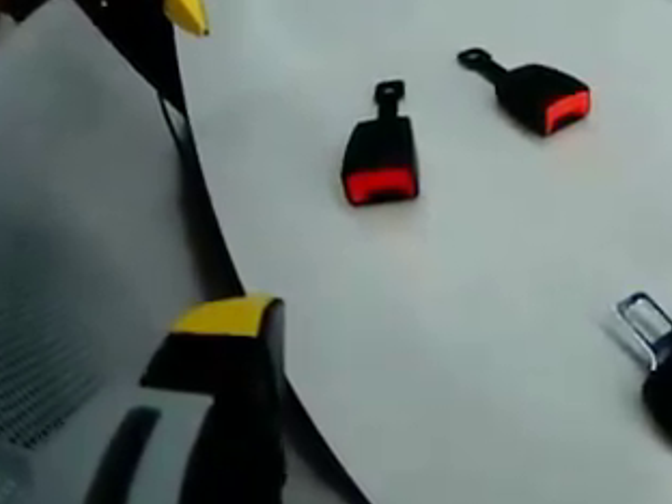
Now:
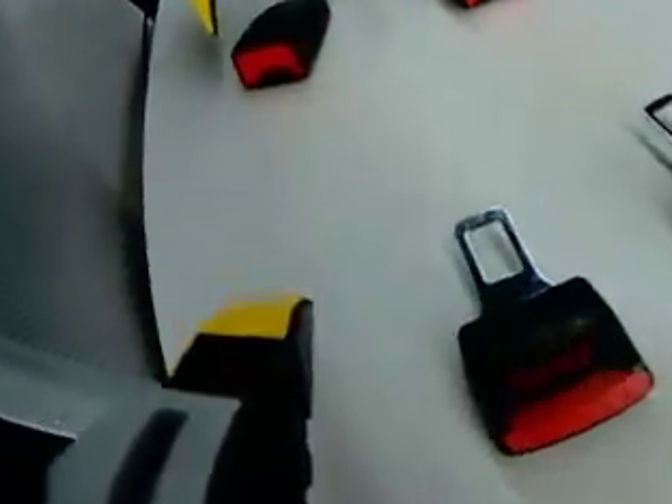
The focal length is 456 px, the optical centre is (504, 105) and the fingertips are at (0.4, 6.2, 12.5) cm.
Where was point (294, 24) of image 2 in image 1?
[391, 147]
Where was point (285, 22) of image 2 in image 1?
[382, 145]
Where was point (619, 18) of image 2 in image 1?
[665, 140]
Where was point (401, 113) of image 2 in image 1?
[520, 226]
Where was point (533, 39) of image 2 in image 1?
[602, 161]
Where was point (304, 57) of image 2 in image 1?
[414, 178]
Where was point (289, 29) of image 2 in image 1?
[397, 152]
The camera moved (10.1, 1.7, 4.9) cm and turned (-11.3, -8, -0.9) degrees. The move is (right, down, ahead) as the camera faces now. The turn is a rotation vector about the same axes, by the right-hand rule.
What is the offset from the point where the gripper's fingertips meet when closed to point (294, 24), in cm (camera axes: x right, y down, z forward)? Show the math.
Match in image 1: (391, 147)
Lens distortion: too large to triangulate
Depth by eye ≈ 25.6 cm
Right of the camera ≈ -12.9 cm
Down from the camera ≈ -5.0 cm
From the fingertips = (right, down, depth) − fingertips = (-12.9, -5.0, 25.6) − (0.4, 6.2, 12.5) = (-13.3, -11.2, 13.1) cm
Between the fingers? no
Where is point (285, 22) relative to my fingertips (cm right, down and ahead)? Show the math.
Match in image 1: (382, 145)
Lens distortion: too large to triangulate
Depth by eye ≈ 26.1 cm
Right of the camera ≈ -13.8 cm
Down from the camera ≈ -5.2 cm
From the fingertips = (right, down, depth) − fingertips = (-13.8, -5.2, 26.1) − (0.4, 6.2, 12.5) = (-14.2, -11.4, 13.6) cm
Between the fingers? no
